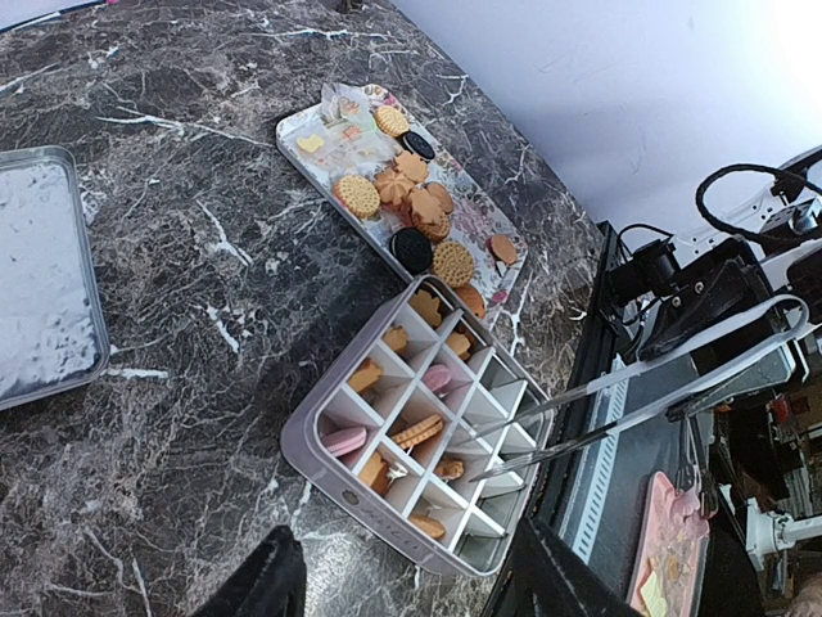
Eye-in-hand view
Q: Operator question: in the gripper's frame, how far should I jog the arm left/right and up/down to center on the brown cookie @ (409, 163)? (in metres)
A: 0.005 m to the right, 0.044 m up
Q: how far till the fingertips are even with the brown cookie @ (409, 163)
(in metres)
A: 0.434 m
